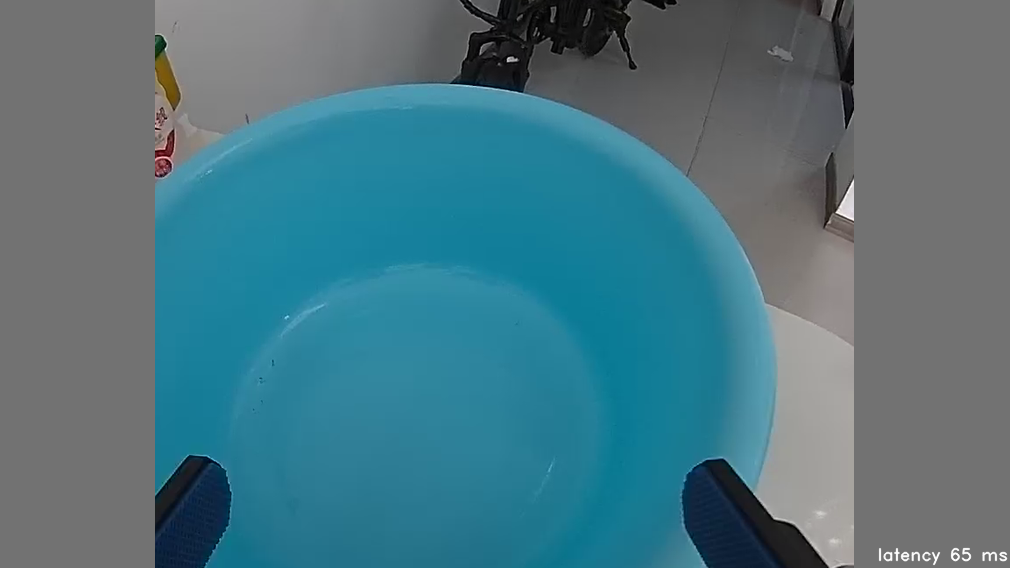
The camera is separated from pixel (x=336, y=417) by 28.5 cm.
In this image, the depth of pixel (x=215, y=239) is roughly 26.5 cm.
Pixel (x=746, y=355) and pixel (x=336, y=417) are 21.5 cm apart.
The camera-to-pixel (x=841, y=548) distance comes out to 23.9 cm.
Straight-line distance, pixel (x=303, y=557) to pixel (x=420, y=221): 20.3 cm.
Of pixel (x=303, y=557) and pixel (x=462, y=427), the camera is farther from pixel (x=462, y=427).
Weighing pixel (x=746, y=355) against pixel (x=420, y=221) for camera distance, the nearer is pixel (x=746, y=355).
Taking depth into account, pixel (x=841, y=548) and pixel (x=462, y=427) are 23.6 cm apart.
